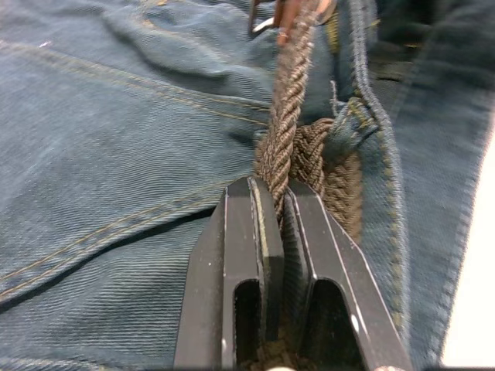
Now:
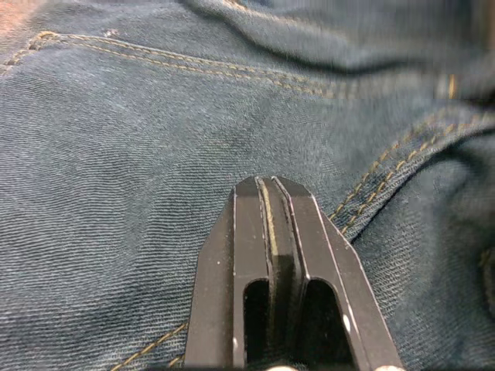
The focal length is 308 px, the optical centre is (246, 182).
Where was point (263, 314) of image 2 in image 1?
on the gripper
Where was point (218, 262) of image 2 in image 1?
on the gripper
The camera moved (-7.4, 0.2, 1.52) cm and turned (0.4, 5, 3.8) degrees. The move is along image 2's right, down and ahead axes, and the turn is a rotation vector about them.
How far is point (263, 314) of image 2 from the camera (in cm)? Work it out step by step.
Same point in image 1: it moves with the camera, so can't triangulate
Estimated depth ≈ 5.9 cm
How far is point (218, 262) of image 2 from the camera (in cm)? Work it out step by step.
Same point in image 1: it moves with the camera, so can't triangulate
Estimated depth ≈ 6.0 cm
